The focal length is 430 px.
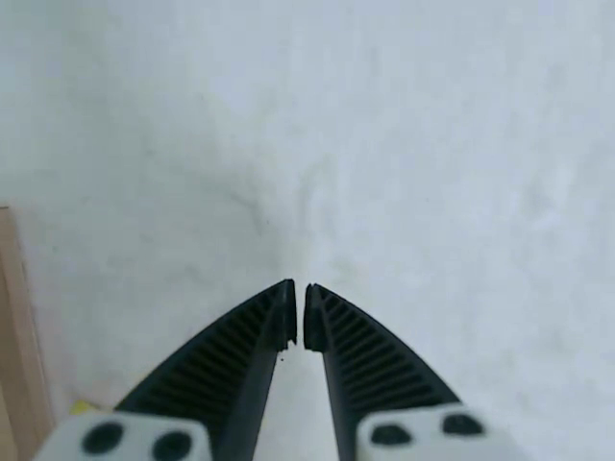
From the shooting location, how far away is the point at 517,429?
15.0 cm

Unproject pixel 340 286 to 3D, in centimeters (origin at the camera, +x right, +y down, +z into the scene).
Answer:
(0.8, 1.9, 14.4)

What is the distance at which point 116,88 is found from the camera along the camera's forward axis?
0.444 ft

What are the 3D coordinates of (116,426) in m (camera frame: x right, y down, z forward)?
(-0.034, 0.034, 0.074)

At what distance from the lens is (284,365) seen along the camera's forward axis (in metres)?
0.151

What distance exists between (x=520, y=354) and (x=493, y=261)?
0.111 ft

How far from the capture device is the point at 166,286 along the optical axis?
14.7cm

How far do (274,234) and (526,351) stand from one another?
92 mm

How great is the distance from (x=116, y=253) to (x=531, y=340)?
141 mm

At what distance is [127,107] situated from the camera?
13.6cm

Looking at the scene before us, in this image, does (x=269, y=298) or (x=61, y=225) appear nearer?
(x=269, y=298)

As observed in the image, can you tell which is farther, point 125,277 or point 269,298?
point 125,277

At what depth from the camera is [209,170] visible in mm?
139

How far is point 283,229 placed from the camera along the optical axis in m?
0.141

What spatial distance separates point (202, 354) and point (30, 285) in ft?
0.299

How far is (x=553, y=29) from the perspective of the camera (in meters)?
0.125

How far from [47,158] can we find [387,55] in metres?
0.113

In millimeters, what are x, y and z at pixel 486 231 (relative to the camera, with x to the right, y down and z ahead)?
(53, 0, 138)

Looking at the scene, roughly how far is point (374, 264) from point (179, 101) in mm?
80

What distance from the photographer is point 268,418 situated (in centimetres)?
15.5
